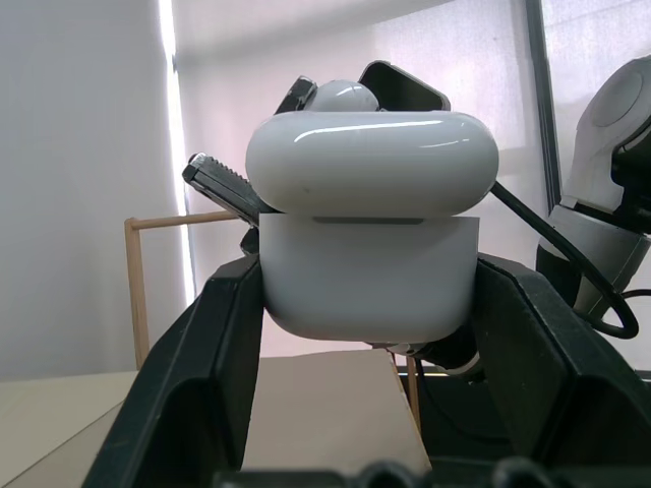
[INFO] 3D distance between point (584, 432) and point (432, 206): 4.6 cm
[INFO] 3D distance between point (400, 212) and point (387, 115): 1.9 cm
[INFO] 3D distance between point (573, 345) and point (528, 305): 1.0 cm
